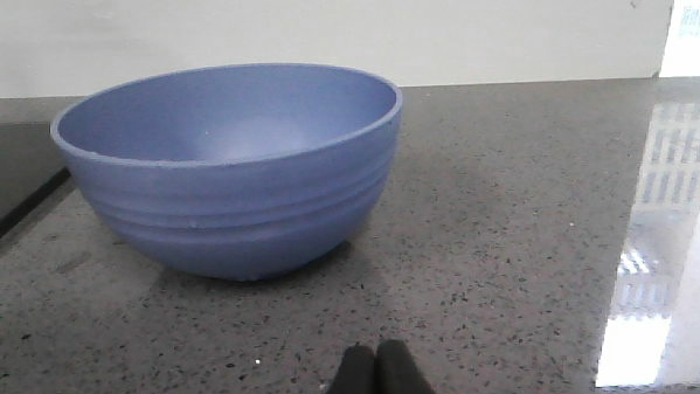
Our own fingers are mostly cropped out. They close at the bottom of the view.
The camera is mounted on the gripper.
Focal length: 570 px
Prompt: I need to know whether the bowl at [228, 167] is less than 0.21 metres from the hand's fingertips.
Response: yes

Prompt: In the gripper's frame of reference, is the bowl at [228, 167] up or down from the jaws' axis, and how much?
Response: 0.023 metres up

